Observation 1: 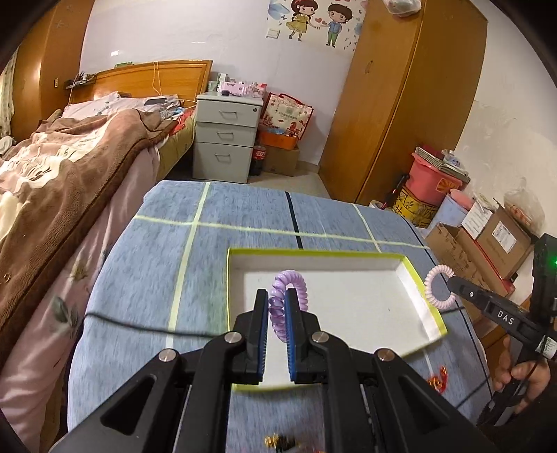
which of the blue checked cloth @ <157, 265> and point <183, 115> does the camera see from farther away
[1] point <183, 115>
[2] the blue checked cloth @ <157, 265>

[1]

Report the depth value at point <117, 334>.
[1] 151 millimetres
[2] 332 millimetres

[1]

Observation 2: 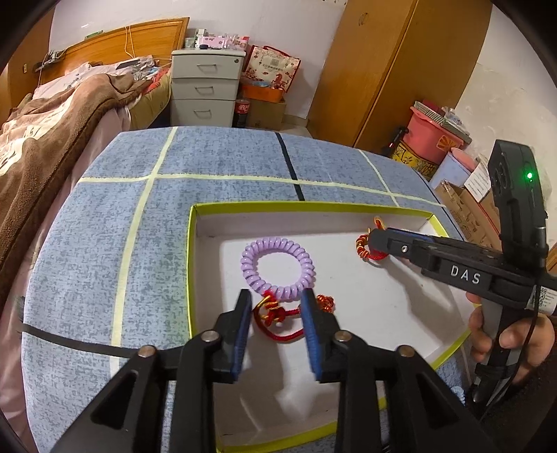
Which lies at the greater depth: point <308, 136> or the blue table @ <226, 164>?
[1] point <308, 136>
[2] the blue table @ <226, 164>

[1]

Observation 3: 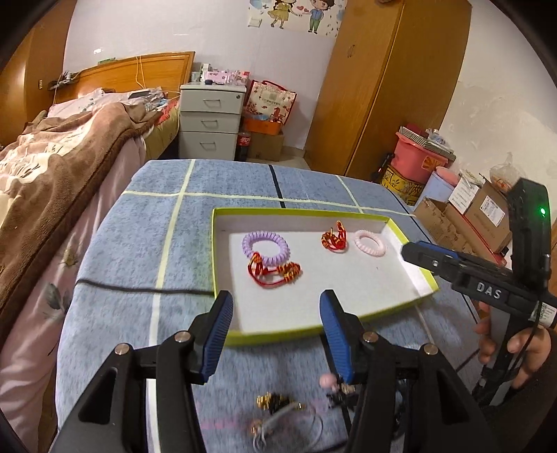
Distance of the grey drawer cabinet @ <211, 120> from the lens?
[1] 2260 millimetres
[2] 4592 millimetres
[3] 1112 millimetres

[3]

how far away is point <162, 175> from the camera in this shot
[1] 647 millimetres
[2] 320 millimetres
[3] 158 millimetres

[2]

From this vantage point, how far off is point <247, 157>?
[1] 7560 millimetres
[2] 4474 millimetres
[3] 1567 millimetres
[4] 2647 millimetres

[3]

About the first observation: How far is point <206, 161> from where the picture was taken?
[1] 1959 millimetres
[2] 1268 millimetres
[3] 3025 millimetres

[2]

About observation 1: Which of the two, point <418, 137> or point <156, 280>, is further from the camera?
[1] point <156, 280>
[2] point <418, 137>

[2]

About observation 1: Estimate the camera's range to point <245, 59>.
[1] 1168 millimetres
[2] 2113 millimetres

[1]

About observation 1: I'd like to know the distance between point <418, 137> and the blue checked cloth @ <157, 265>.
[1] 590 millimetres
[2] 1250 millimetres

[2]

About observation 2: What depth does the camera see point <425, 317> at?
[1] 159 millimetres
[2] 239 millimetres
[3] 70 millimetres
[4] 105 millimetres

[1]

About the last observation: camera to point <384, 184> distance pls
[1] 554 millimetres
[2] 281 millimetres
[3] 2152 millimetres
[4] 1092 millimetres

[4]

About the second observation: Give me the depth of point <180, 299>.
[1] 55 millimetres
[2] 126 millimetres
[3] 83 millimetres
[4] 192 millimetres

[2]

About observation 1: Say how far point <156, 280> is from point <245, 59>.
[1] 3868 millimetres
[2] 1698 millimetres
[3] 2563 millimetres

[2]

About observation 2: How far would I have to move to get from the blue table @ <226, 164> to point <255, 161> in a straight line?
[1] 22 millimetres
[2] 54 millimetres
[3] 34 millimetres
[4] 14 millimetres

[3]

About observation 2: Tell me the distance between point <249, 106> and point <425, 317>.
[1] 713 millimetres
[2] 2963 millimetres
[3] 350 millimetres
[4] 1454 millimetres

[4]

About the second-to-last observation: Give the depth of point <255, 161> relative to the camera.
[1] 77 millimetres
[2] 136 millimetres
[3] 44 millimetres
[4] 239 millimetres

[4]

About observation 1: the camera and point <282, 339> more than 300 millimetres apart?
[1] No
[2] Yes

[1]

